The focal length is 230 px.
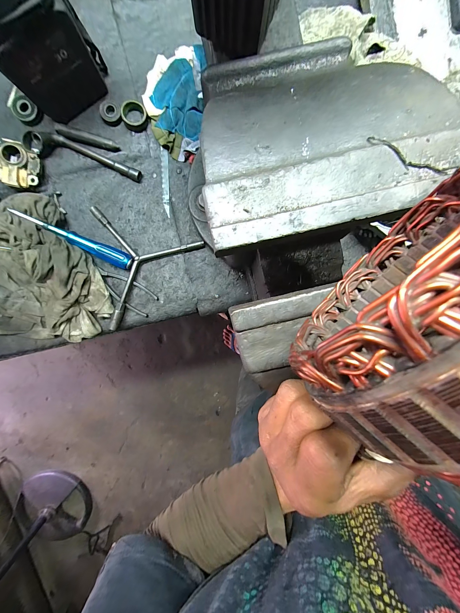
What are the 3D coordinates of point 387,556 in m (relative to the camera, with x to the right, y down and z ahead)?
(0.114, 0.182, 0.166)

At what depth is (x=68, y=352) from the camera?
125.7 centimetres

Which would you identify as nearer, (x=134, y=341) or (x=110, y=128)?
(x=110, y=128)

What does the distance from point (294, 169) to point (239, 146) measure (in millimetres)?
43

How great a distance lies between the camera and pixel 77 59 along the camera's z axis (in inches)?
12.37

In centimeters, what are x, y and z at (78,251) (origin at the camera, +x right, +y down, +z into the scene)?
(-25.6, -9.4, 38.5)

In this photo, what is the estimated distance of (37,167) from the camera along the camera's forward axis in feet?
1.241

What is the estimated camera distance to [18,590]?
1.272 metres

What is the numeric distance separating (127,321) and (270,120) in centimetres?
37.8

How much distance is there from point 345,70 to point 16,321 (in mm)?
578

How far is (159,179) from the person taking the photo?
15.96 inches

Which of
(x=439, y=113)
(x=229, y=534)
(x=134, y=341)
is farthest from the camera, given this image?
(x=134, y=341)

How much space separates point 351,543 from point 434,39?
0.694 metres

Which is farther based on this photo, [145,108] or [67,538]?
[67,538]

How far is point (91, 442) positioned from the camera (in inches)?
53.49

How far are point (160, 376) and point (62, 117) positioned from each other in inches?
47.42

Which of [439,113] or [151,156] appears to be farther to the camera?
[151,156]

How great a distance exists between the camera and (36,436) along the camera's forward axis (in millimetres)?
1351

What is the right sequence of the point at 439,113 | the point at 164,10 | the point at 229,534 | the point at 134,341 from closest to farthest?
the point at 439,113, the point at 229,534, the point at 164,10, the point at 134,341

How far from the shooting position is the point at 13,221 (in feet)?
1.185

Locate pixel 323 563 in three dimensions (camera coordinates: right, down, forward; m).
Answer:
(0.068, 0.187, 0.166)

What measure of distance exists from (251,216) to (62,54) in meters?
0.390

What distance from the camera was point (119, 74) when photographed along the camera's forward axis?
15.28 inches
